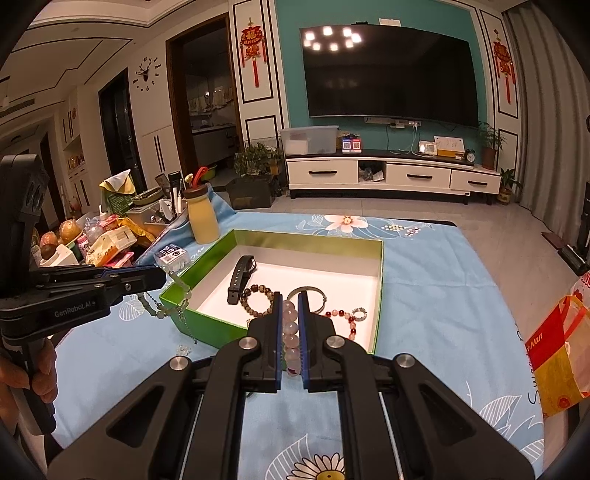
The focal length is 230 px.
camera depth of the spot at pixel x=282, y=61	165.6 cm
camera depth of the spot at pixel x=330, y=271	39.4 cm
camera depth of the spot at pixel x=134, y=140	243.7 cm
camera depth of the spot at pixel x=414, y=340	24.7 cm
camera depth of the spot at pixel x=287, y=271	41.1 cm
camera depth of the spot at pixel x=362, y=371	6.1 cm
